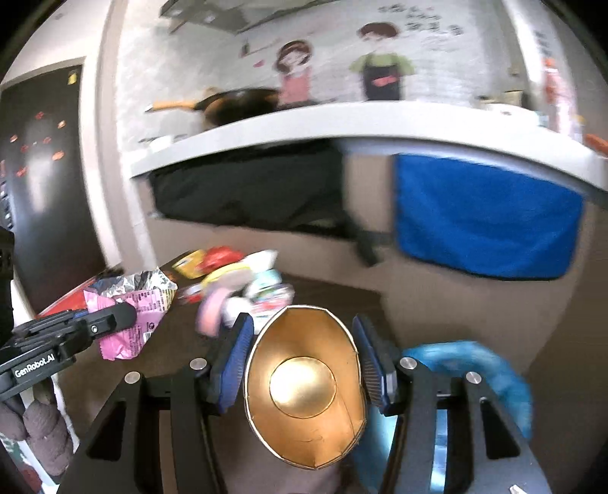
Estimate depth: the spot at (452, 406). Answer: It's about 6.2 centimeters away.
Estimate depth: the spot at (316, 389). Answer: It's about 10.6 centimeters away.
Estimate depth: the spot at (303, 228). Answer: It's about 46.8 centimeters away.
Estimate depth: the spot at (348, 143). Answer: It's about 34.3 centimeters away.
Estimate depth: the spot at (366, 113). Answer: It's about 28.2 centimeters away.
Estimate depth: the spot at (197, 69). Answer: It's about 81.0 centimeters away.
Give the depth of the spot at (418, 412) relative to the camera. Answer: Its depth is about 5.2 centimeters.
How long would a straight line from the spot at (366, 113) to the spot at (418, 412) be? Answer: Around 34.7 centimeters, point to point.
